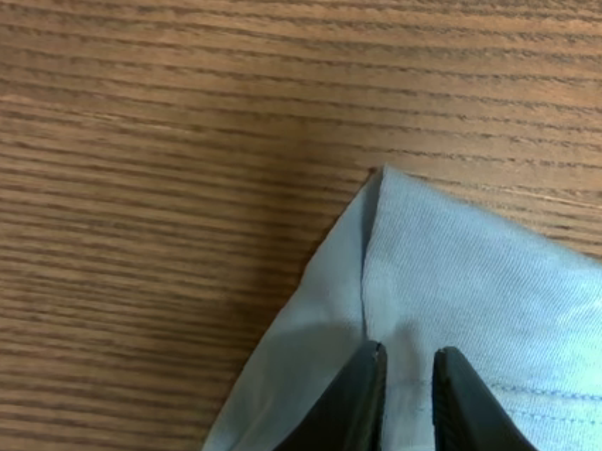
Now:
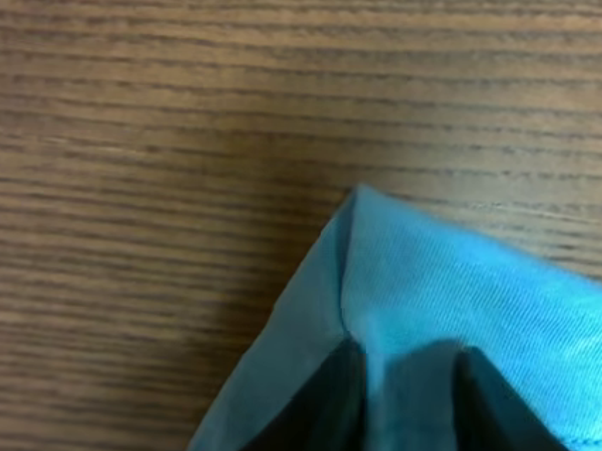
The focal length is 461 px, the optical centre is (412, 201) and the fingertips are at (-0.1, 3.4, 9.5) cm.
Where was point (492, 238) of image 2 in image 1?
[500, 217]
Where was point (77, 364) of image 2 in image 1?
[130, 317]
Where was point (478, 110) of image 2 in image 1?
[489, 102]
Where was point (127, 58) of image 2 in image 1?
[174, 44]
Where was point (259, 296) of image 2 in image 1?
[291, 262]
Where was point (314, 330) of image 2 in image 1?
[338, 290]
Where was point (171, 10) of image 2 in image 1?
[214, 2]
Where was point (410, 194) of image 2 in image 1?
[426, 175]
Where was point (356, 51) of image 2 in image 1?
[381, 45]
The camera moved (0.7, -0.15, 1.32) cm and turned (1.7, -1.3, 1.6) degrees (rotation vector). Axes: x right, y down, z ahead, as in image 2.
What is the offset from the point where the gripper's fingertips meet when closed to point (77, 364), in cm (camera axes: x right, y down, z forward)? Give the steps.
In image 1: (130, 317)
Lens distortion: small
Corrected for the turn = (130, 317) rotated by (-1.7, 1.3, -1.6) degrees = (145, 338)
Parallax in x = 145 - 77 = 68 px
Pixels from centre = 145 - 412 = -267 px
Depth = (focal length × move right - pixels from centre × move ahead) / parallax = (461 × 0.7 - (-267) × 1.32) / 68 = (322.7 - (-352.44)) / 68 = 675.14 / 68 = 9.9 cm
Right of the camera = (x - centre x) × depth / focal length = (77 - 412) × 9.9 / 461 = -7.2 cm
Down from the camera = (y - centre y) × depth / focal length = (364 - 201) × 9.9 / 461 = 3.5 cm
From the fingertips = (right, down, depth) - fingertips = (-7.2, 3.5, 9.9) - (-0.1, 3.4, 9.5) = (-7.1, 0.1, 0.4) cm
Between the fingers? no
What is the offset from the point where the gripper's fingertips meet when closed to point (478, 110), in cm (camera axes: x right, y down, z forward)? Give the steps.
In image 1: (489, 102)
Lens distortion: small
Corrected for the turn = (489, 102) rotated by (-1.7, 1.3, -1.6) degrees = (497, 114)
Parallax in x = 497 - 478 = 19 px
Pixels from centre = 497 - 412 = 85 px
Depth = (focal length × move right - pixels from centre × move ahead) / parallax = (461 × 0.7 - 85 × 1.32) / 19 = (322.7 - 112.2) / 19 = 210.5 / 19 = 11.1 cm
Right of the camera = (x - centre x) × depth / focal length = (478 - 412) × 11.1 / 461 = 1.6 cm
Down from the camera = (y - centre y) × depth / focal length = (110 - 201) × 11.1 / 461 = -2.2 cm
From the fingertips = (right, down, depth) - fingertips = (1.6, -2.2, 11.1) - (-0.1, 3.4, 9.5) = (1.7, -5.6, 1.6) cm
Between the fingers? no
